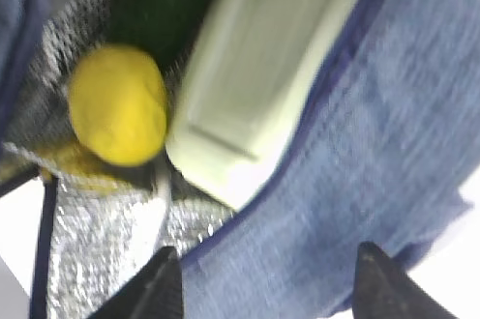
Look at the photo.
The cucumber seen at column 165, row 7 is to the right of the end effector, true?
No
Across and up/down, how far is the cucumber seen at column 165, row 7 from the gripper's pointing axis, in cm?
The gripper should go 4.7 cm to the left and 5.2 cm up.
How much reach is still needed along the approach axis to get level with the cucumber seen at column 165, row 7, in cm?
The cucumber seen at column 165, row 7 is 15.8 cm ahead.
